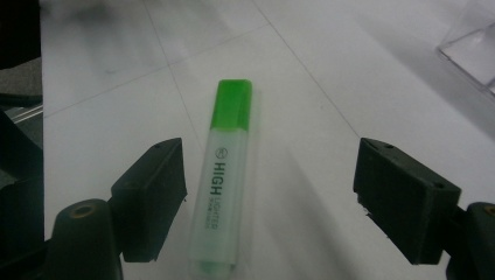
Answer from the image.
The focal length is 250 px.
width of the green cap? 2.3 cm
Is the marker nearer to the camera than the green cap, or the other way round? The marker
